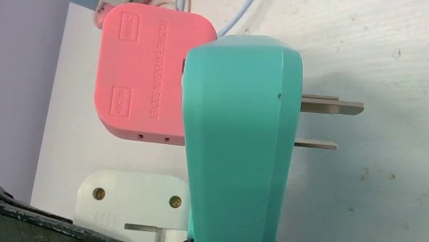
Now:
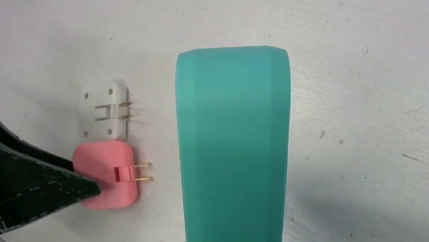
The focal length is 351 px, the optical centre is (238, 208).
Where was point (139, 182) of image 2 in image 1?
out of view
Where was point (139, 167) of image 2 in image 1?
out of view
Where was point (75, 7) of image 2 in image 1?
hidden
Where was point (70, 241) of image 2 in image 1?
out of view
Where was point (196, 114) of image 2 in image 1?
moved
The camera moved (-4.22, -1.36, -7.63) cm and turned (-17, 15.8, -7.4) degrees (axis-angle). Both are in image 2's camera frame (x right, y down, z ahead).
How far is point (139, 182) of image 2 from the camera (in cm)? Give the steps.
In image 1: out of view, so can't triangulate
Depth ≈ 34.9 cm
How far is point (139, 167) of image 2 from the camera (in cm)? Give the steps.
In image 1: out of view, so can't triangulate
Depth ≈ 34.6 cm
